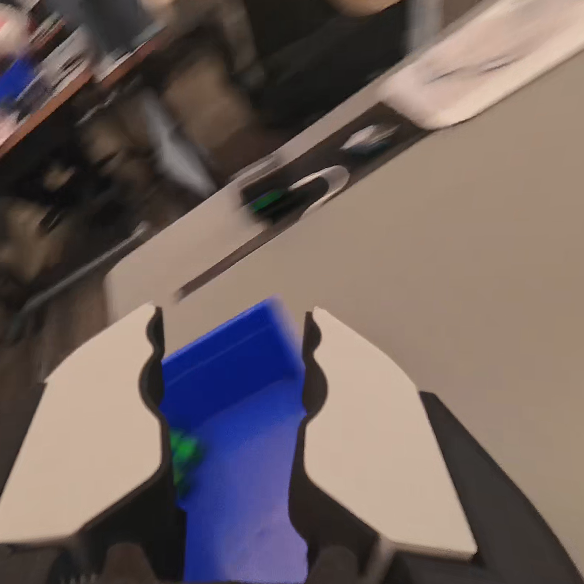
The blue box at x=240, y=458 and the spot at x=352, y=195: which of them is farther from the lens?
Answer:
The spot at x=352, y=195 is farther.
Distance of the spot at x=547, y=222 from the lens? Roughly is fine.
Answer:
The spot at x=547, y=222 sits about 41 centimeters away.
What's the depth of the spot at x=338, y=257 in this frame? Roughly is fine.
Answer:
Depth: 48 centimeters.
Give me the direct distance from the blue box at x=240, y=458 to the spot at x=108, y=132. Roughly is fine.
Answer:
Roughly 362 centimeters in a straight line.
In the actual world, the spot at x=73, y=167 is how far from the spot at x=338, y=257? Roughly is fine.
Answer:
Best guess: 230 centimeters.
